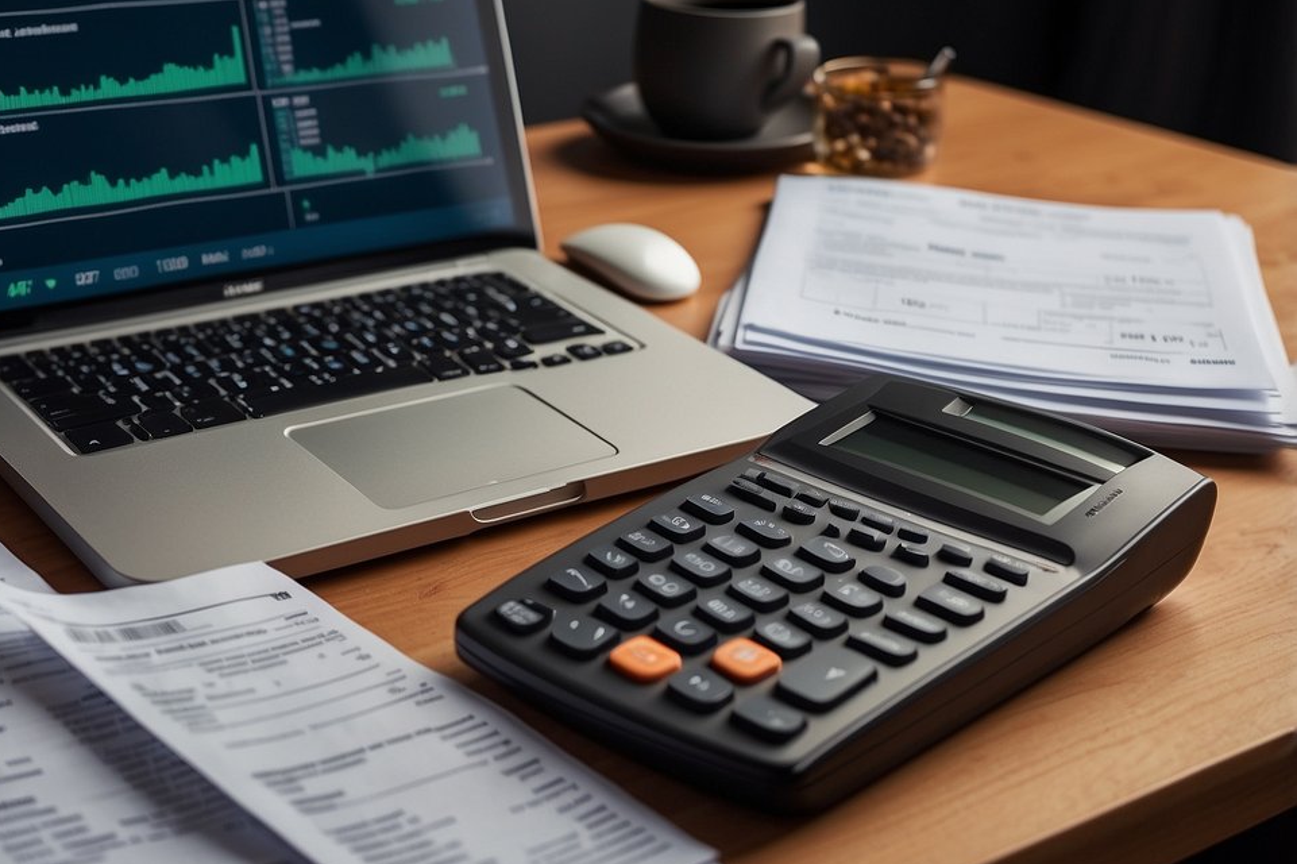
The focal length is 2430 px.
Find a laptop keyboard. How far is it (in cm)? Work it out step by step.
Location: (294, 357)
Endpoints: (19, 396), (622, 342)
Size in the image = sqrt((622 - 19)**2 + (396 - 342)**2) = 605 px
Actual size ~ 23.9 cm
Distance = focal length * actual size / size in the image = 2430 * 23.9 / 605 = 96.0 cm
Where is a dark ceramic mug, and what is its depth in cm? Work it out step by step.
Location: (720, 56)
Endpoints: (636, 74), (810, 35)
Size in the image = sqrt((810 - 636)**2 + (74 - 35)**2) = 178 px
Actual size ~ 9.1 cm
Distance = focal length * actual size / size in the image = 2430 * 9.1 / 178 = 124.2 cm
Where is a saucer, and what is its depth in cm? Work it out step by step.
Location: (702, 153)
Endpoints: (582, 118), (813, 147)
Size in the image = sqrt((813 - 582)**2 + (147 - 118)**2) = 233 px
Actual size ~ 12.1 cm
Distance = focal length * actual size / size in the image = 2430 * 12.1 / 233 = 126.2 cm
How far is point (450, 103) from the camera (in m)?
1.068
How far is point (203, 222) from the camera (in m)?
1.007
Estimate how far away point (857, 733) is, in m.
0.730
